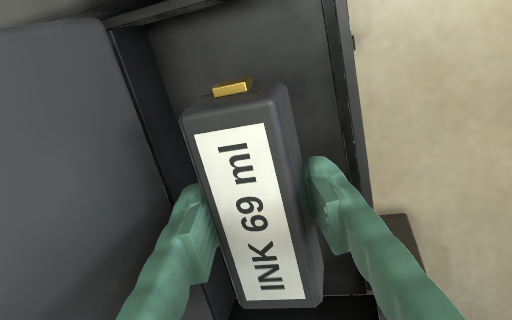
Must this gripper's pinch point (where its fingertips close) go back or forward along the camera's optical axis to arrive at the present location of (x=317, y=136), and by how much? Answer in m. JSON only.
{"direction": "forward", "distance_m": 0.057}

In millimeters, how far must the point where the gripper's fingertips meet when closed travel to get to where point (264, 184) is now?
30

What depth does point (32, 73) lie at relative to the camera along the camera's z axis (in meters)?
0.125

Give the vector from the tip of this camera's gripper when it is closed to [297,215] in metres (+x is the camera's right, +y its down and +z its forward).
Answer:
(0.016, 0.004, -0.023)

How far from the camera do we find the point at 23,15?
166 millimetres

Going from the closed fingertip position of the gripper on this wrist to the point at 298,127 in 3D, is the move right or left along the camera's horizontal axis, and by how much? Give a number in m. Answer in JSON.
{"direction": "right", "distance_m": 0.026}

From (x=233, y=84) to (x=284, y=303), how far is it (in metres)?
0.108

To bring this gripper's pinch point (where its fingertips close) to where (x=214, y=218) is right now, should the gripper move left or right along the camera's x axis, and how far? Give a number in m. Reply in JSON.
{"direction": "left", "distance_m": 0.021}

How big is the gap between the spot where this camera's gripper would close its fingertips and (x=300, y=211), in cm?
2.8

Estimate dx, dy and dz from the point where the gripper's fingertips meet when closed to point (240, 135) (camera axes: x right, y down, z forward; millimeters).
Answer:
(-9, -30, -35)

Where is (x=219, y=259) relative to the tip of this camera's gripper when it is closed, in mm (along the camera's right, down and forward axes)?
(-32, 61, 112)

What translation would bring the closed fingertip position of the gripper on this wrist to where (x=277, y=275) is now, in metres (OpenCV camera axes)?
(0.008, 0.034, -0.009)

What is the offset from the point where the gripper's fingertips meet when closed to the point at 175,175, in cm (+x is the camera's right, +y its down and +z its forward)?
(-5.7, -1.0, 6.2)

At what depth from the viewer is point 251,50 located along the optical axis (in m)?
0.218

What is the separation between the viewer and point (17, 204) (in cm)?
11.8

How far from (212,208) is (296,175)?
4.1 cm

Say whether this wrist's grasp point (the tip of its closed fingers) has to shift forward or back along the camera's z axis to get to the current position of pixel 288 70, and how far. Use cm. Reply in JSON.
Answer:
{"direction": "forward", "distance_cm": 4.3}

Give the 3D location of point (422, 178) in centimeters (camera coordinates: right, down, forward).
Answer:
(48.3, 5.4, 101.9)

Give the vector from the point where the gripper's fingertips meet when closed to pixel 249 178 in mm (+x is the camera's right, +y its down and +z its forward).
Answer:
(-5, -13, -28)

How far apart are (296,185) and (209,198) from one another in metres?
0.039
